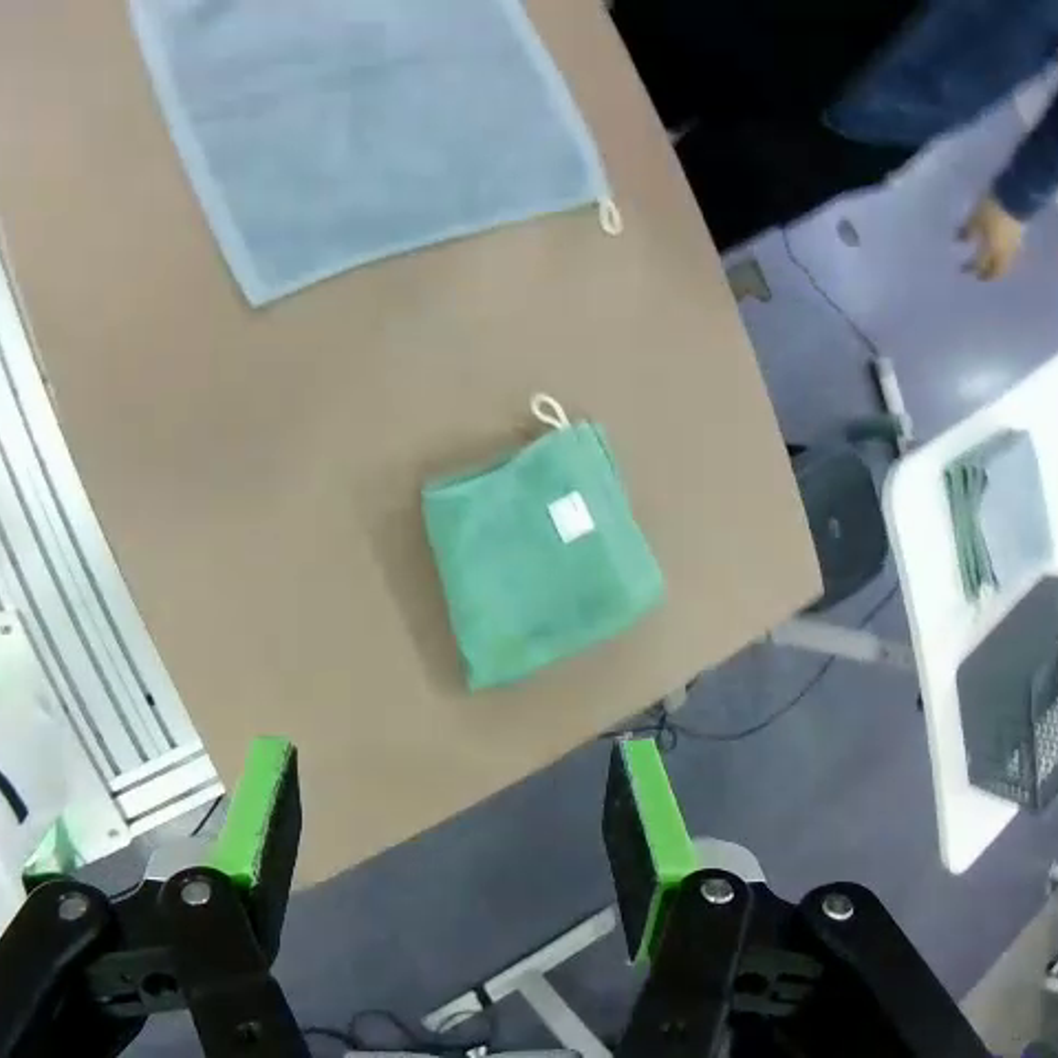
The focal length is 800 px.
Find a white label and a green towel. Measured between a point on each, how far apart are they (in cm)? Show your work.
White label: pixel (571, 516), depth ≈ 64.1 cm
Green towel: pixel (547, 567), depth ≈ 63.1 cm
Gap across the image ≈ 4.6 cm
Depth gap = 64.1 − 63.1 = 1.0 cm
Total distance = √(gap across the image² + depth gap²) = √(4.6² + 1.0²) = 4.7 cm
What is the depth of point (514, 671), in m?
0.620
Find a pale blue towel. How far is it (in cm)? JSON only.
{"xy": [351, 133], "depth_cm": 59.1}
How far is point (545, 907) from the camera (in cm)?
168.7
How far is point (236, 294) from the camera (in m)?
0.569
